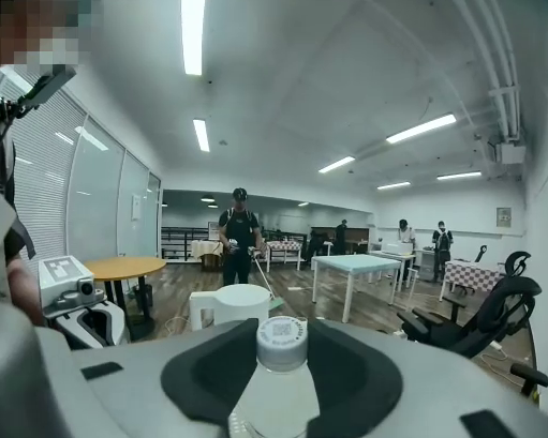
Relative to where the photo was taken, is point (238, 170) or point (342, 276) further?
point (238, 170)

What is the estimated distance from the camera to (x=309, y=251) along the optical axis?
4.473m

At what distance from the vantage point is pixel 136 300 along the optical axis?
1.638m

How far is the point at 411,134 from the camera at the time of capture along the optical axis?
2059mm

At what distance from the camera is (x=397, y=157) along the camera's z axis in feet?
13.293

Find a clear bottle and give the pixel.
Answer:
[277, 392]

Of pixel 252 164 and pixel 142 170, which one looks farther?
pixel 252 164

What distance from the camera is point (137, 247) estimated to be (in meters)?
2.775

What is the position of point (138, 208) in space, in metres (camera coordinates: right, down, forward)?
(-2.796, -0.295, 2.878)

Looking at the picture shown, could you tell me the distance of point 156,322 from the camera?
1.497 meters

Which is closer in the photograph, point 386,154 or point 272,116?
point 272,116

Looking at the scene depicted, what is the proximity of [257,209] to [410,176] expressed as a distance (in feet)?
18.769

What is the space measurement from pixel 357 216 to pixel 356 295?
4.156 meters

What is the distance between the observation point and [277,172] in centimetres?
539.7

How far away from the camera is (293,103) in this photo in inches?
120.17

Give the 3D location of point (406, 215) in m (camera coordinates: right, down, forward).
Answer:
(4.964, -0.255, 5.056)

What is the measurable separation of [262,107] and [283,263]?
4.332 m

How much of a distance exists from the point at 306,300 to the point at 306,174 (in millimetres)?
4371
